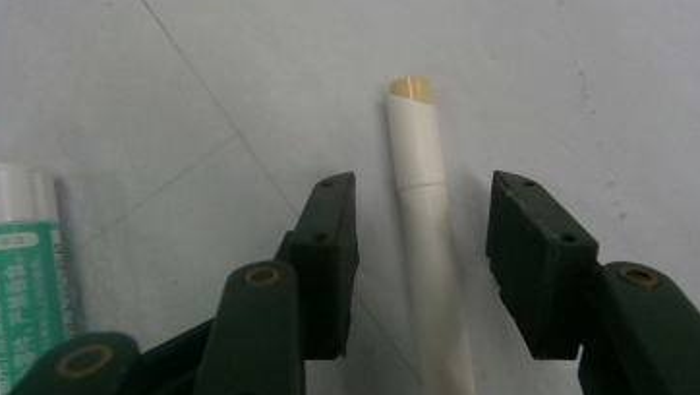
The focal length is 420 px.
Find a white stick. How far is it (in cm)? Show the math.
Pixel: (418, 150)
Endpoints: (405, 251), (451, 245)
Span in the image = √((451 - 405)² + (251 - 245)²) = 46 px
Physical span ≈ 1.2 cm
Depth = focal length × physical span / span in the image = 420 × 1.2 / 46 = 11.0 cm
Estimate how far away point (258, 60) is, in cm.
11.7
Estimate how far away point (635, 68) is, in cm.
11.7
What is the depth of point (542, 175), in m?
0.11
